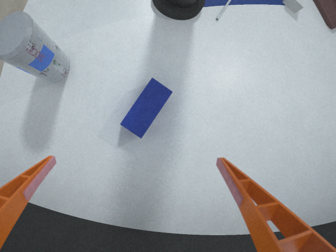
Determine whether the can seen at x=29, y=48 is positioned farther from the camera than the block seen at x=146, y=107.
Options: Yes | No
No
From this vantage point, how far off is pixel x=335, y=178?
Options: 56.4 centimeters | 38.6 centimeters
38.6 centimeters
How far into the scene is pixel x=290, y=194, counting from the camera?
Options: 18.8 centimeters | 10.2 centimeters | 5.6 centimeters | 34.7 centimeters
34.7 centimeters
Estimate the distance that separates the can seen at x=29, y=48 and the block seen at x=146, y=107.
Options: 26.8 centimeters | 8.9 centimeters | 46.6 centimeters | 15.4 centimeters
15.4 centimeters
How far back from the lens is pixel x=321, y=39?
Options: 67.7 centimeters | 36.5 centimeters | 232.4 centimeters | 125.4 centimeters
36.5 centimeters
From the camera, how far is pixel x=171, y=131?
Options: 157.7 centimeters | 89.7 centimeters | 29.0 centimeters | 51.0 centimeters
29.0 centimeters
